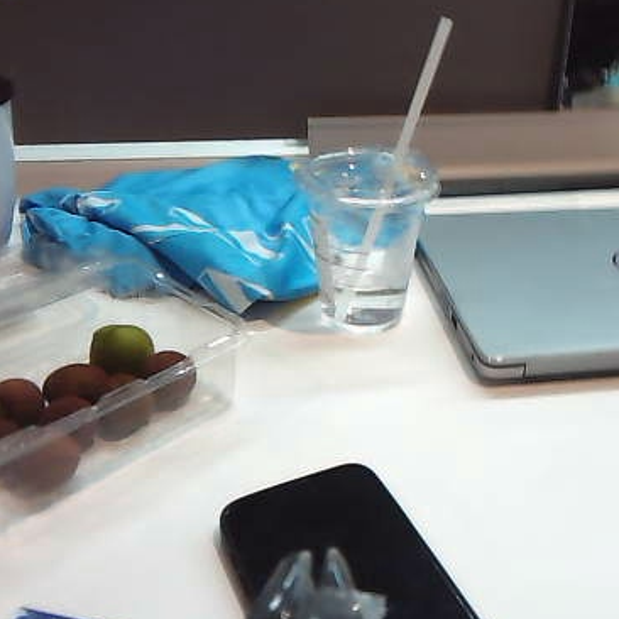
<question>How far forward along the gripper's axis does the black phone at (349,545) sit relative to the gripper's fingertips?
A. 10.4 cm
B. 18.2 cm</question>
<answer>B.</answer>
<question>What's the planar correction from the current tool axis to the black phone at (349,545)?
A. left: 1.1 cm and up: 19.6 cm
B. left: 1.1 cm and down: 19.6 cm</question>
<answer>B.</answer>
